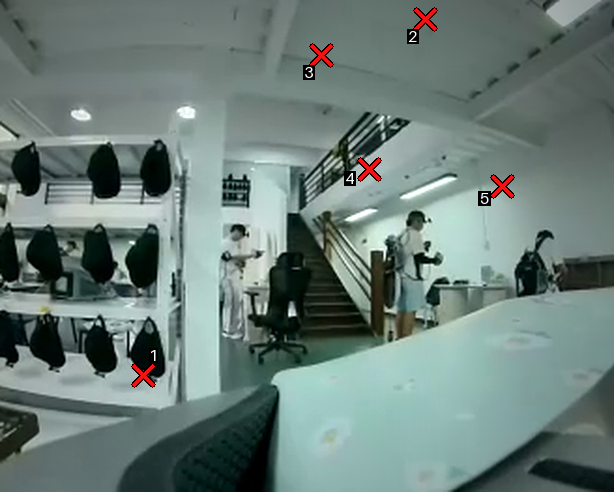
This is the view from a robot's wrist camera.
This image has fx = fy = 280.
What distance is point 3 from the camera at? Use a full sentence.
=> The distance from the camera to point 3 is 1.95 m.
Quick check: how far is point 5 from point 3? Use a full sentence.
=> Point 3 lies at a distance from point 5 of about 2.98 m.
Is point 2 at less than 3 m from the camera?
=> yep
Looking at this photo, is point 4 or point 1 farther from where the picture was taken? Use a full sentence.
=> Depth comparison of point 4 and point 1: the farther is point 4.
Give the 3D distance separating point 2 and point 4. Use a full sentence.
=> The distance of point 2 from point 4 is about 2.76 m.
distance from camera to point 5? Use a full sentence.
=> The distance between the lens and point 5 is 3.45 m.
